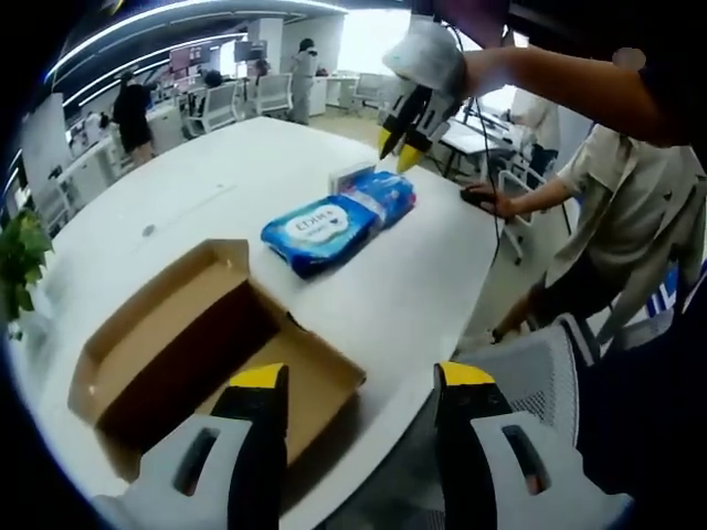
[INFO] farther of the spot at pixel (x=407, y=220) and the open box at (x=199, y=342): the spot at pixel (x=407, y=220)
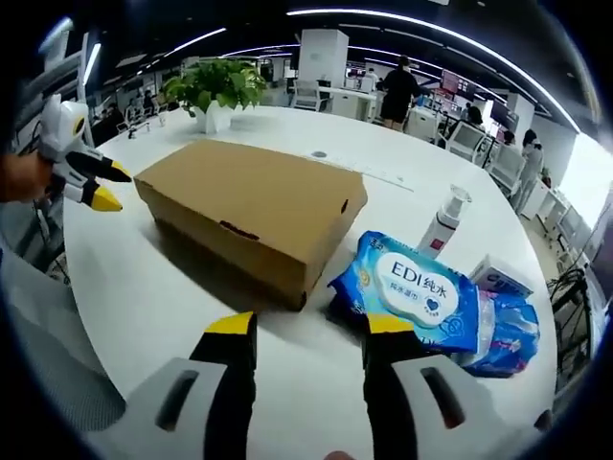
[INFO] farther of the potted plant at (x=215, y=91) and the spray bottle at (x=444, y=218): the potted plant
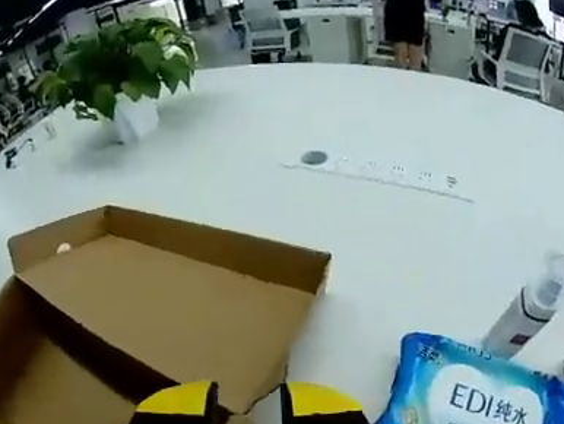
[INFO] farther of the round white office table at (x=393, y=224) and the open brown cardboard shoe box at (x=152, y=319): the round white office table
